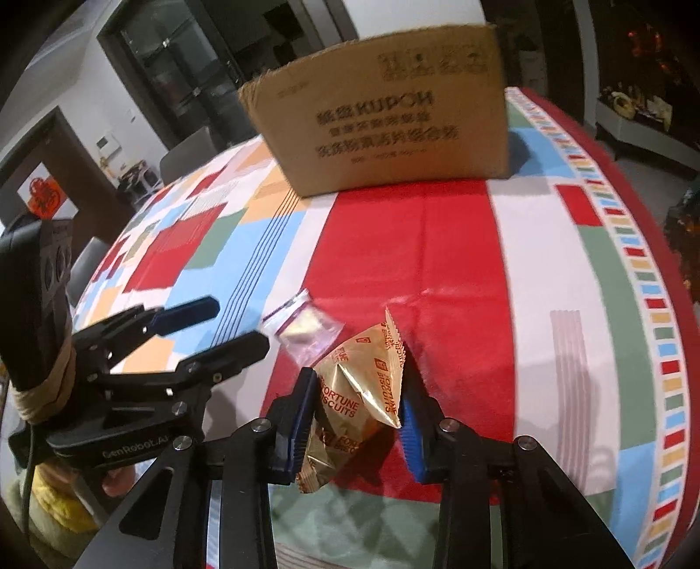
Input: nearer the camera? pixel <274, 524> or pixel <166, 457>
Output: pixel <166, 457>
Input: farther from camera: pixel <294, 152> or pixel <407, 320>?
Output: pixel <294, 152>
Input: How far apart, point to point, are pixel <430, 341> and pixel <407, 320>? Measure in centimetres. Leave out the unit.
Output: 2.2
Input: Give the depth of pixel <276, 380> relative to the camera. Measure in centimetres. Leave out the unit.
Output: 17.8
